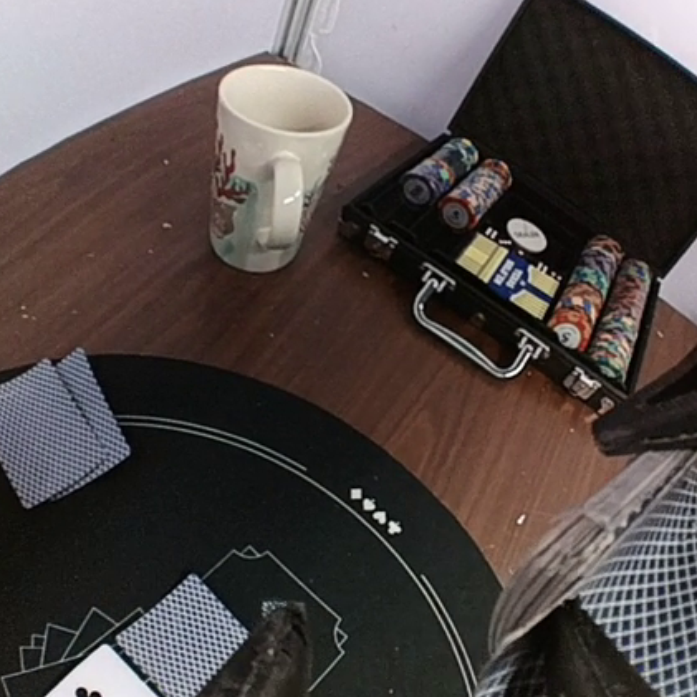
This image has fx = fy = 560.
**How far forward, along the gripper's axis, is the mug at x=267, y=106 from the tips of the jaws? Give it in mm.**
344

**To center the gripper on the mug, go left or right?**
left

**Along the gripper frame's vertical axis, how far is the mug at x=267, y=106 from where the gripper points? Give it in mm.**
up 90

